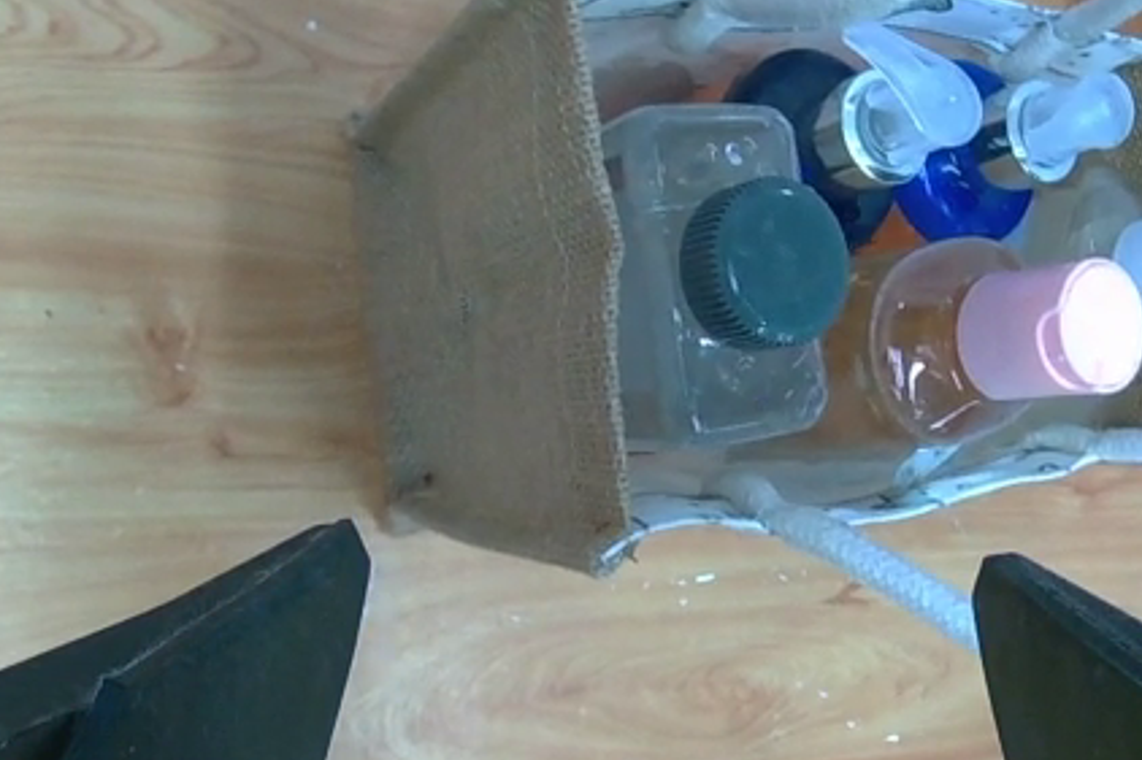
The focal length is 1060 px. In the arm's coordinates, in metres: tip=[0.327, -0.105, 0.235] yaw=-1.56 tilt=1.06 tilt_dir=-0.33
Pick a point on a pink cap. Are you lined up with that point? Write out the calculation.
Pink cap: pixel (1062, 328)
Spot straight below the gripper: (322, 533)
Gap right in the image ≈ 0.110 m
Gap up in the image ≈ 0.049 m
Image right, in the arm's axes = (cos(yaw), sin(yaw)) = (cos(-1.56), sin(-1.56)) = (0.011, -1.000)
Image up, in the arm's axes = (-sin(yaw), cos(yaw)) = (1.000, 0.011)
Move = gap right * image right + gap up * image up = 0.110 * (0.011, -1.000) + 0.049 * (1.000, 0.011) = (0.050, -0.109) m
Target = tip + move = (0.327, -0.105) + (0.050, -0.109) = (0.377, -0.214) m
Length of the move = sqrt(0.050^2 + (-0.109)^2) = 0.120 m
Lined up (within 0.02 m)? 0.120 >= 0.02, so no
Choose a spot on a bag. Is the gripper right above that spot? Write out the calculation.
Bag: pixel (483, 198)
Spot straight below the gripper: (322, 533)
Gap right in the image ≈ 0.015 m
Gap up in the image ≈ 0.088 m
Image right, in the arm's axes = (cos(yaw), sin(yaw)) = (cos(-1.56), sin(-1.56)) = (0.011, -1.000)
Image up, in the arm's axes = (-sin(yaw), cos(yaw)) = (1.000, 0.011)
Move = gap right * image right + gap up * image up = 0.015 * (0.011, -1.000) + 0.088 * (1.000, 0.011) = (0.088, -0.014) m
Target = tip + move = (0.327, -0.105) + (0.088, -0.014) = (0.415, -0.119) m
Length of the move = sqrt(0.088^2 + (-0.014)^2) = 0.089 m
Lined up (within 0.02 m)? 0.089 >= 0.02, so no
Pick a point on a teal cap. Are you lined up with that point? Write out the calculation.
Teal cap: pixel (767, 247)
Spot straight below the gripper: (322, 533)
Gap right in the image ≈ 0.047 m
Gap up in the image ≈ 0.061 m
Image right, in the arm's axes = (cos(yaw), sin(yaw)) = (cos(-1.56), sin(-1.56)) = (0.011, -1.000)
Image up, in the arm's axes = (-sin(yaw), cos(yaw)) = (1.000, 0.011)
Move = gap right * image right + gap up * image up = 0.047 * (0.011, -1.000) + 0.061 * (1.000, 0.011) = (0.062, -0.046) m
Target = tip + move = (0.327, -0.105) + (0.062, -0.046) = (0.389, -0.151) m
Length of the move = sqrt(0.062^2 + (-0.046)^2) = 0.077 m
Lined up (within 0.02 m)? 0.077 >= 0.02, so no
